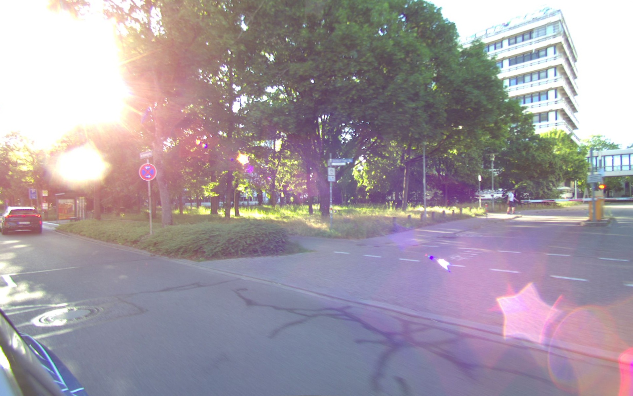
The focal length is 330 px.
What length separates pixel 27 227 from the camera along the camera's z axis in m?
18.6

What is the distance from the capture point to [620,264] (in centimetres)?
637

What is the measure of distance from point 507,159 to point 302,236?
31.3 meters

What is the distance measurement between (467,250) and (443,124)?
924 centimetres

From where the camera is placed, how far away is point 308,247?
411 inches

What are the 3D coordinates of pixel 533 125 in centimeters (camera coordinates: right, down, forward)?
(2310, -723, 3424)

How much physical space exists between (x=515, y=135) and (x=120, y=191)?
3873cm

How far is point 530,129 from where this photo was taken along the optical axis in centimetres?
3383

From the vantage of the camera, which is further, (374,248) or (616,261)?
(374,248)

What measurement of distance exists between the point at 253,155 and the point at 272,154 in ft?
4.13

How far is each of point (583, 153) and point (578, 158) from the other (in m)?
3.25

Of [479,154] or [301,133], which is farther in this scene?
[479,154]

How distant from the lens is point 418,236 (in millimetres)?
11707

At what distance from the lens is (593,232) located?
10.9 metres

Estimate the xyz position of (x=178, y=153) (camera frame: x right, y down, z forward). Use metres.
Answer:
(-7.87, -2.51, 19.46)

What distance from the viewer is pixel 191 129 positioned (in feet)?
57.8

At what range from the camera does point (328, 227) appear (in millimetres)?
13844

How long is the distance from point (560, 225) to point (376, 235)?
7799mm

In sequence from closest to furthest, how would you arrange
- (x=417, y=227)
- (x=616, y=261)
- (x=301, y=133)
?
1. (x=616, y=261)
2. (x=301, y=133)
3. (x=417, y=227)

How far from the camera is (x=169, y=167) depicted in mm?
19719

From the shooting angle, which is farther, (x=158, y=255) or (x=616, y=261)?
(x=158, y=255)

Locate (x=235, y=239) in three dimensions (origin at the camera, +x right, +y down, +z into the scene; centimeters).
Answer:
(-212, 114, 915)

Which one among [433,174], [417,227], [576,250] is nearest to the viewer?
[576,250]
